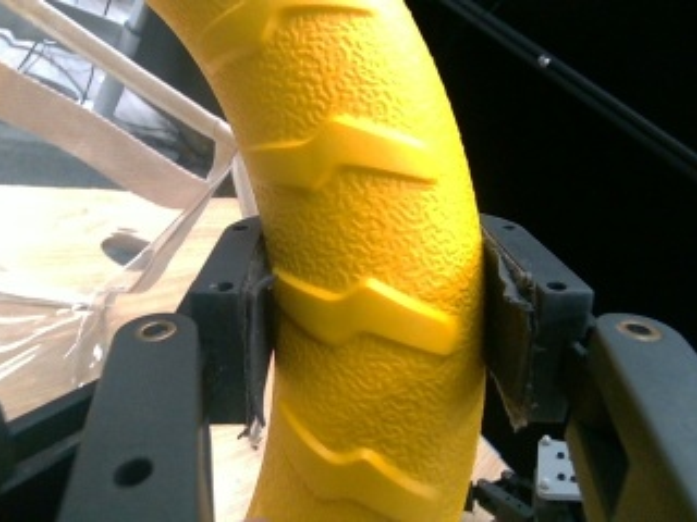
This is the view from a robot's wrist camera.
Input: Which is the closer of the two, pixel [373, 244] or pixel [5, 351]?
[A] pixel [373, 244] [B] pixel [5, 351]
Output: A
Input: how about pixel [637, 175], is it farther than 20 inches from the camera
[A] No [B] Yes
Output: B
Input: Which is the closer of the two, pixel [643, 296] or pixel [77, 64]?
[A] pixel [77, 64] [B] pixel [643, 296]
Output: A
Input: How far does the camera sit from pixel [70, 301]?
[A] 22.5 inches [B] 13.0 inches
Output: B
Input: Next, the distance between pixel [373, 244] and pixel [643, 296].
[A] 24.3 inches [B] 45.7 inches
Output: B
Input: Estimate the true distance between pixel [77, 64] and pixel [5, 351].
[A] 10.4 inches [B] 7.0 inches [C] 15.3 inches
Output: B
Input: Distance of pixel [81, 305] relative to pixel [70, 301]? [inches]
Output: 0.3 inches
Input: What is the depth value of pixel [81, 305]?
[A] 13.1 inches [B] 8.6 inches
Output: A
